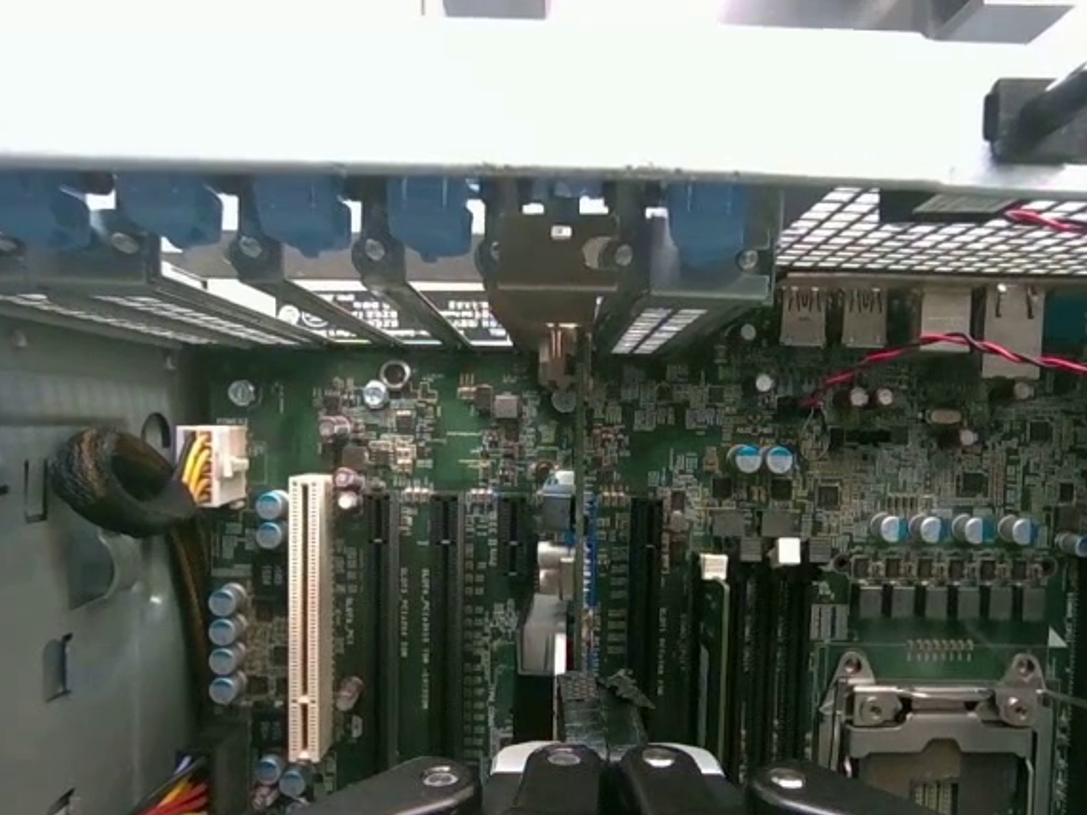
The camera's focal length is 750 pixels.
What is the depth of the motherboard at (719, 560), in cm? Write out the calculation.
Physical size ≈ 27.3 cm
Edge pixels: (213, 537), (1077, 577)
Size in the image = √((1077 - 213)² + (577 - 537)²) = 865 px
Depth = focal length × physical size / size in the image = 750 × 27.3 / 865 = 23.7 cm
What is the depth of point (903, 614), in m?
0.232
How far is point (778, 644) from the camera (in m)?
0.234
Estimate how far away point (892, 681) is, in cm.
23.6
